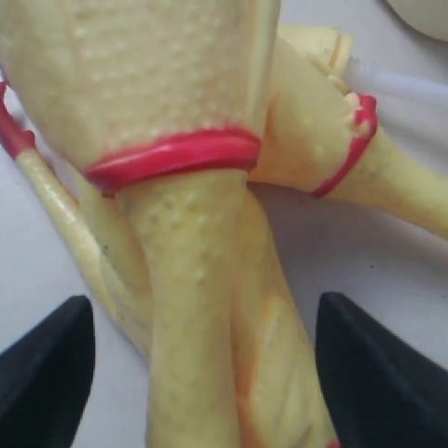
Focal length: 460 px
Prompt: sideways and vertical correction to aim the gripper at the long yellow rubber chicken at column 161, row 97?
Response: Left by 1.0 cm / up by 5.7 cm

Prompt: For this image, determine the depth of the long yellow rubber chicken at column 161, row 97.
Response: 11.5 cm

